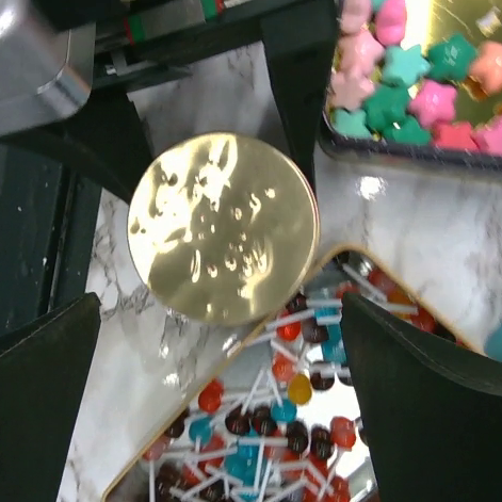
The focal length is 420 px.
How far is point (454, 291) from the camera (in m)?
0.228
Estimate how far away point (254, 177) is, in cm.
17.6
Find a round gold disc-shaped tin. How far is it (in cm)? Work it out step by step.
Location: (224, 229)
Edge pixels: (180, 313), (265, 143)
Span in pixels = √((265 − 180)² + (313 − 143)²) = 190 px
Actual span ≈ 8.1 cm
Depth = focal length × actual span / span in pixels = 420 × 8.1 / 190 = 17.9 cm
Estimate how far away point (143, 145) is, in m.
0.228
